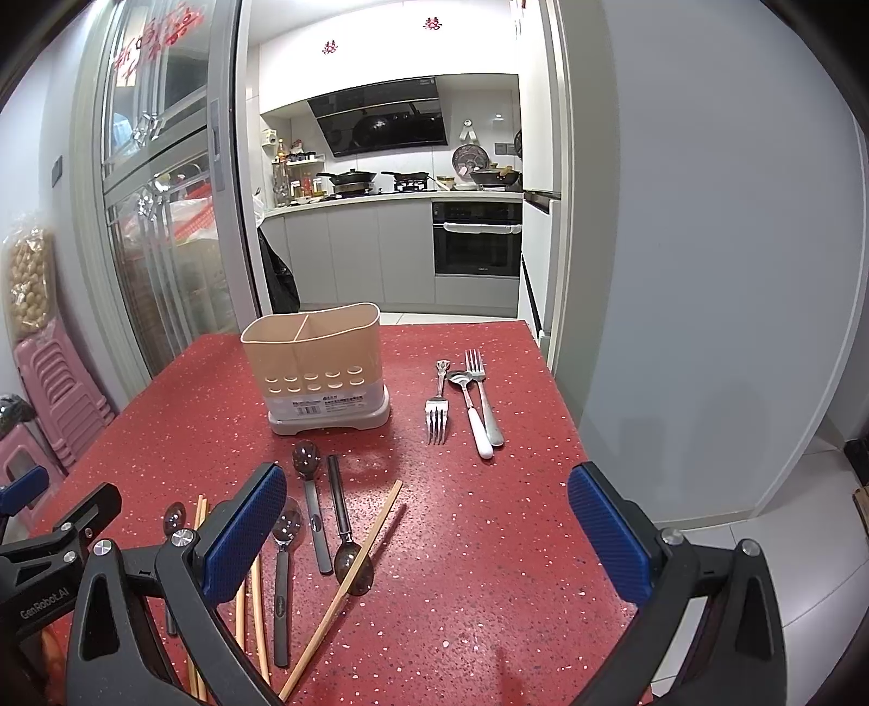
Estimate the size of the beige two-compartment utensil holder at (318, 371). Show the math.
Actual size ≈ 14.3 cm
Edges: (308, 311), (321, 427)
Size in the image = sqrt((321 - 308)^2 + (427 - 311)^2) = 117 px
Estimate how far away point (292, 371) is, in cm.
34.7
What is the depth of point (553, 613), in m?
0.193
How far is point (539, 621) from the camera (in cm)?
19.0
